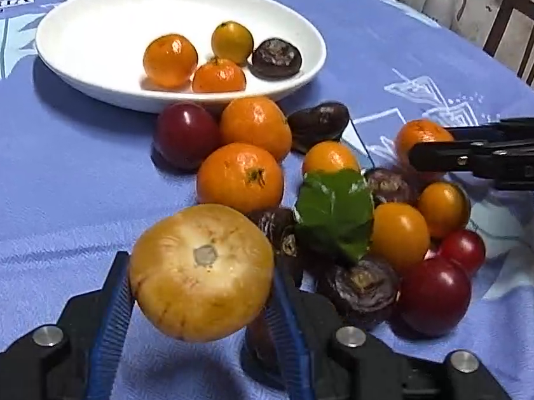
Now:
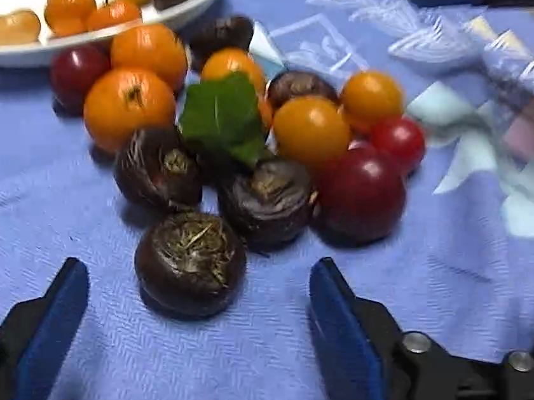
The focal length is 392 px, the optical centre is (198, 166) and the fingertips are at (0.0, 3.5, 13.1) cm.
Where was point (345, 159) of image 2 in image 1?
[426, 264]
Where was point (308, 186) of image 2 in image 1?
[395, 285]
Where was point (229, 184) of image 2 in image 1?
[330, 273]
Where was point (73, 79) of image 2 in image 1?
[183, 138]
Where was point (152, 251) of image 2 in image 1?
[270, 330]
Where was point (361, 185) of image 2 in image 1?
[439, 291]
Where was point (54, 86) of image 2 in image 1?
[160, 139]
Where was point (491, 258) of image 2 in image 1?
[523, 363]
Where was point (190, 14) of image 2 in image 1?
[290, 90]
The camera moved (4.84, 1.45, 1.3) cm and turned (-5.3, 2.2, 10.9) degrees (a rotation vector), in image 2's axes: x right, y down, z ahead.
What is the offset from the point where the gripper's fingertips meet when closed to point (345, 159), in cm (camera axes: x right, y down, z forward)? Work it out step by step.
Same point in image 1: (426, 264)
Lens distortion: too large to triangulate
Estimated depth ≈ 15.1 cm
Right of the camera ≈ 5.9 cm
Down from the camera ≈ -0.3 cm
Offset = (right, down, depth) − fingertips = (5.9, -0.3, 15.1) − (0.0, 3.5, 13.1) = (5.9, -3.8, 2.0) cm
If I closed now, would that point be between the fingertips? no
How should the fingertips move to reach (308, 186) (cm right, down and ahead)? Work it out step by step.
Same point in image 1: (395, 285)
Lens distortion: too large to triangulate
Estimated depth ≈ 15.4 cm
Right of the camera = (x − centre x) × depth / focal length = (308 − 198) × 15.4 / 392 = 4.3 cm
Down from the camera = (y − centre y) × depth / focal length = (186 − 166) × 15.4 / 392 = 0.8 cm
Offset = (right, down, depth) − fingertips = (4.3, 0.8, 15.4) − (0.0, 3.5, 13.1) = (4.3, -2.7, 2.3) cm
If I closed now, would that point be between the fingertips? no
